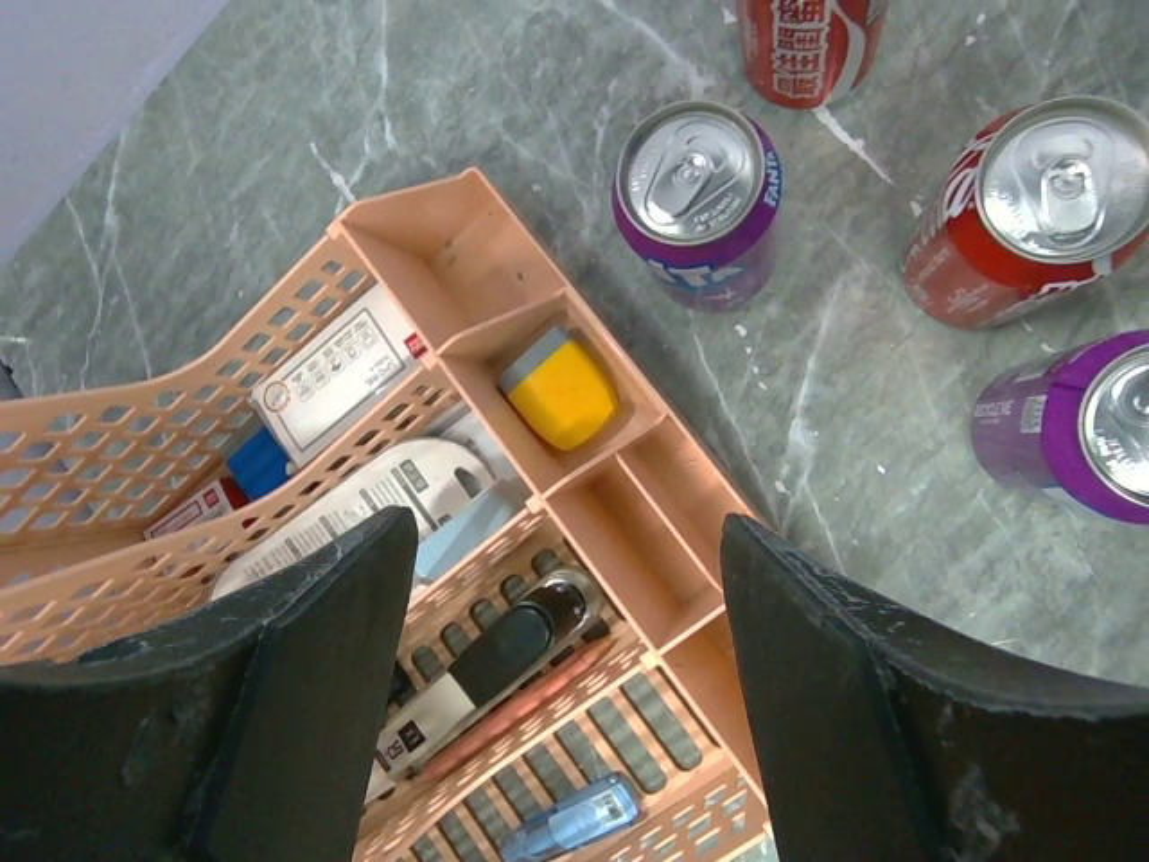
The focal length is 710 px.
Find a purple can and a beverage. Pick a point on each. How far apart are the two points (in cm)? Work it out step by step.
Purple can: at (695, 196), depth ≈ 25.8 cm
Beverage: at (1038, 211), depth ≈ 22.8 cm
Difference in the image plane ≈ 10.8 cm
Depth difference = 25.8 - 22.8 = 3.0 cm
Straight-line distance = sqrt(difference in the image plane^2 + depth difference^2) = sqrt(10.8^2 + 3.0^2) = 11.2 cm
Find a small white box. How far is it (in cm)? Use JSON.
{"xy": [365, 351], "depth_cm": 37.8}
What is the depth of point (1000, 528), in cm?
33.1
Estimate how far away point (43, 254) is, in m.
0.495
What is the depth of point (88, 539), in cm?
40.8
